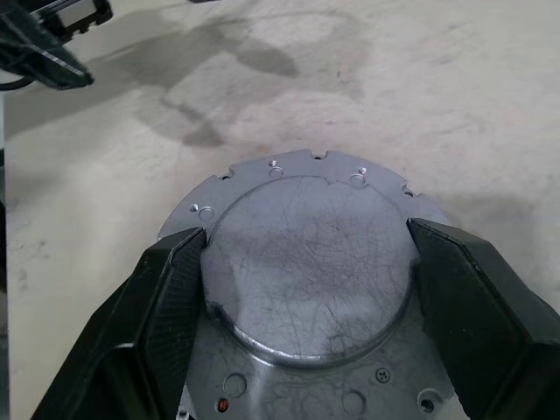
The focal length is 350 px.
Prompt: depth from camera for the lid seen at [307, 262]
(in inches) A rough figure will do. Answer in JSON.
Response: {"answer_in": 4}

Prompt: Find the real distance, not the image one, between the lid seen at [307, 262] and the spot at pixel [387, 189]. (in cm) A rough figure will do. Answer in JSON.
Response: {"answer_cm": 4}

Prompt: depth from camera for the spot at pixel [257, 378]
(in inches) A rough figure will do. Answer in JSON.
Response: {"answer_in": 3}

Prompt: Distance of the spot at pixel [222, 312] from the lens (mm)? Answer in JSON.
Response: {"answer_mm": 87}

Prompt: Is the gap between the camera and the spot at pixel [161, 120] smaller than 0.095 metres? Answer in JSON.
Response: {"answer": false}

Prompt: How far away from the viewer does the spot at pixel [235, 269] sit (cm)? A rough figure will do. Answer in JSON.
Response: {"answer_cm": 9}

